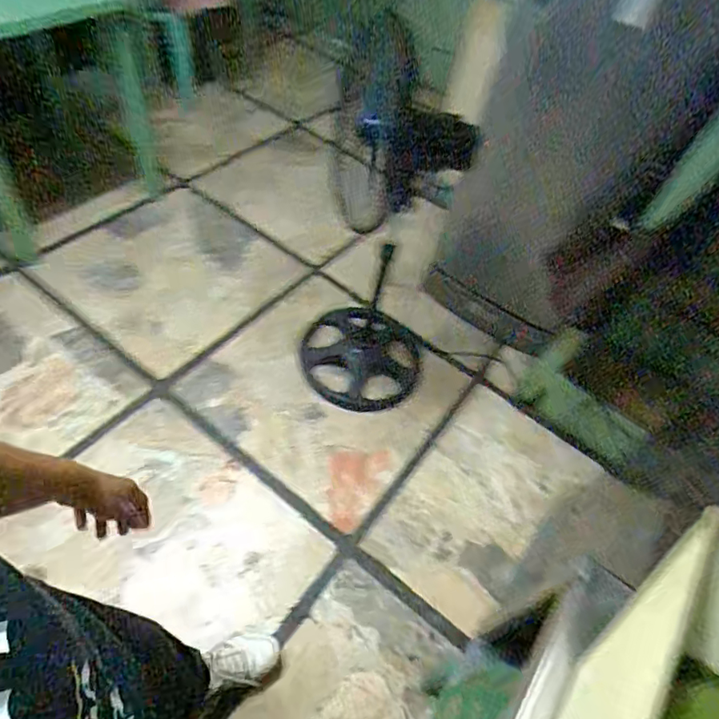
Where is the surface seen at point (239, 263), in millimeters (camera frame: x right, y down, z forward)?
(-425, -342, 1796)

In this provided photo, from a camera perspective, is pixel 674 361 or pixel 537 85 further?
pixel 674 361

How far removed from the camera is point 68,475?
0.531 m

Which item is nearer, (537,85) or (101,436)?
(537,85)

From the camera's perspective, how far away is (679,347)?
4.510ft

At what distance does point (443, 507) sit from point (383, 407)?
1.141 ft

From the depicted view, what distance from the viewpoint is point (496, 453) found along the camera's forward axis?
1.486 m

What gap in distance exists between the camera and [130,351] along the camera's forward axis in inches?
63.35

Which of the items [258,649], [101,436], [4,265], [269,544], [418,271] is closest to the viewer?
[258,649]

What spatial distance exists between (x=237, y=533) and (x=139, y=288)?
2.931 feet

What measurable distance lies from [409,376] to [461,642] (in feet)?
2.424

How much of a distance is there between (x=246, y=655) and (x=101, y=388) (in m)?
0.841

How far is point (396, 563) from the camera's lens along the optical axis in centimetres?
129.5

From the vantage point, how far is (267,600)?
120.8 centimetres

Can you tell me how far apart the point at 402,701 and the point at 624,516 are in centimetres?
70.7

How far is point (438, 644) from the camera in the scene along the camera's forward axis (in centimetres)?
118.0

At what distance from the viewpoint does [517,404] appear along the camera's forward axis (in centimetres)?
155.6

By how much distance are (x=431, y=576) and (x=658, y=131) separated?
1.159 meters

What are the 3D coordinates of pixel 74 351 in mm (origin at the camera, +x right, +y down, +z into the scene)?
(-948, -28, 1681)

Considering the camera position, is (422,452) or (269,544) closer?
(269,544)

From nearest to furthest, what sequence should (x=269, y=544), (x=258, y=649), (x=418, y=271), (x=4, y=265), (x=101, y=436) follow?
(x=258, y=649)
(x=269, y=544)
(x=101, y=436)
(x=418, y=271)
(x=4, y=265)

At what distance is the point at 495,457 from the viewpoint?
4.851ft

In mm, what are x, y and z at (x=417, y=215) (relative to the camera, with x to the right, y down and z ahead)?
(166, -411, 1447)
